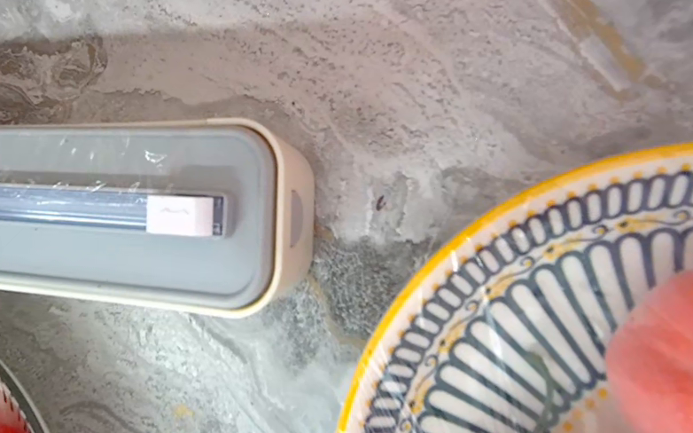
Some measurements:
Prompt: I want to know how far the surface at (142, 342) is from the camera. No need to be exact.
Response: roughly 24 cm

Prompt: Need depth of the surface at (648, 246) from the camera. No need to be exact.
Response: roughly 20 cm

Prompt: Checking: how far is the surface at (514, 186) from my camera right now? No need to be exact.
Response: roughly 22 cm

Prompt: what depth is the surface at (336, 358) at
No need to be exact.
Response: roughly 23 cm

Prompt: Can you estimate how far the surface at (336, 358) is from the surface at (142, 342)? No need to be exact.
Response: roughly 8 cm

